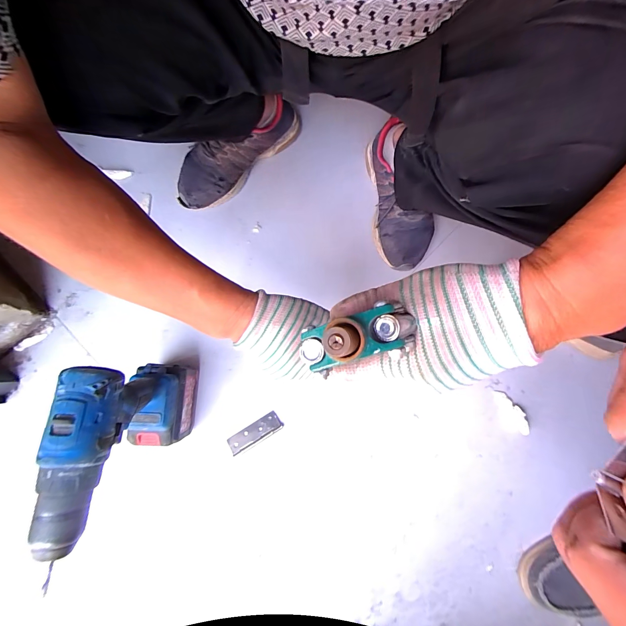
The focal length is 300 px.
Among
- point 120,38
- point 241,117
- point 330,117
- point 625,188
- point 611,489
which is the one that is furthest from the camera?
point 330,117

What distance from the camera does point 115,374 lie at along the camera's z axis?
0.293 m

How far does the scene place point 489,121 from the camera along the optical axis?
0.795 feet

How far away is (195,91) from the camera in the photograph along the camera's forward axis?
301 mm

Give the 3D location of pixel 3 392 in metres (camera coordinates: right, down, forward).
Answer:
(-0.530, 0.136, 0.513)

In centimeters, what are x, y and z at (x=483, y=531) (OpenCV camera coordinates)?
(28.7, 36.6, 50.1)

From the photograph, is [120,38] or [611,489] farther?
[120,38]

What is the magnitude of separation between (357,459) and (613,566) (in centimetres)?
38.7

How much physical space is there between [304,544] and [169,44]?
25.47 inches

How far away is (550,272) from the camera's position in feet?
0.554

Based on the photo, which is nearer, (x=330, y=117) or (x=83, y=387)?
(x=83, y=387)

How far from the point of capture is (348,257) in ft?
1.984

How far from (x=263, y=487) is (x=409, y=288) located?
43.0 centimetres

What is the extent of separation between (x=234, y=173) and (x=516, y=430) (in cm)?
69.1

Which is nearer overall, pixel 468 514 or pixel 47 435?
pixel 47 435

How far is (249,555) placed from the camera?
463 mm

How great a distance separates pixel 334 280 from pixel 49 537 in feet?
1.641

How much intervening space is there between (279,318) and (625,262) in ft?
0.802

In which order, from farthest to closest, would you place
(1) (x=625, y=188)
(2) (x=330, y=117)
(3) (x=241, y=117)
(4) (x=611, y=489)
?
(2) (x=330, y=117), (3) (x=241, y=117), (4) (x=611, y=489), (1) (x=625, y=188)

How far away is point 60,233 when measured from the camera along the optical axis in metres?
0.217

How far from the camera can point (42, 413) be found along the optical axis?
538 mm

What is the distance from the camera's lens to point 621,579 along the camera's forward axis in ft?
0.500

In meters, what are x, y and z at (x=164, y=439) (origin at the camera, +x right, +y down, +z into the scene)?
(-0.208, 0.177, 0.420)
